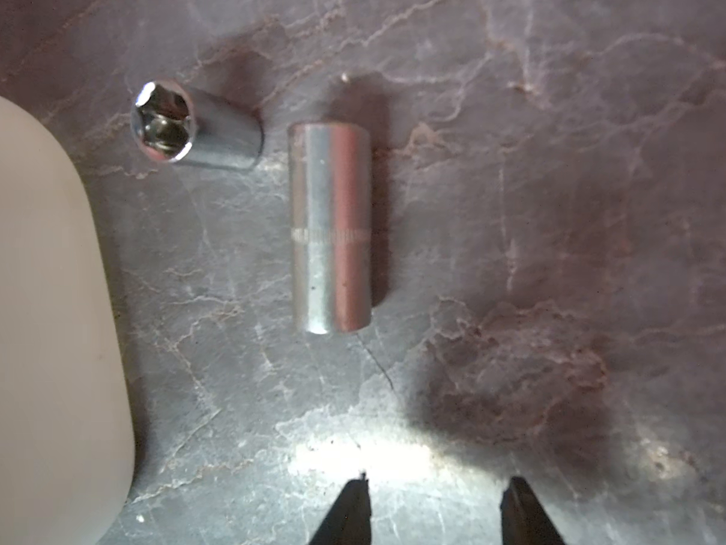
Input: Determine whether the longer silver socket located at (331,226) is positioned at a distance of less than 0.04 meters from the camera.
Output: no
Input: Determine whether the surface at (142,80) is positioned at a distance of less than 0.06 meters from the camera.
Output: no
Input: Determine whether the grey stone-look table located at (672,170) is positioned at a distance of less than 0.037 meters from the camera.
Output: no
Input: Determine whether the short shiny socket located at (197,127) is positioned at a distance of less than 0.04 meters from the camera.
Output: no
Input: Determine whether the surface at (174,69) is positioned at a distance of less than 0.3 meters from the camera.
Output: yes
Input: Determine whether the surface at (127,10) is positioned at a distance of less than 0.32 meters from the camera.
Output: yes
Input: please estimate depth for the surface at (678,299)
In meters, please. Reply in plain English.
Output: Around 0.084 meters.
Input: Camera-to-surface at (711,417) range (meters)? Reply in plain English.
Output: 0.084 meters or so.
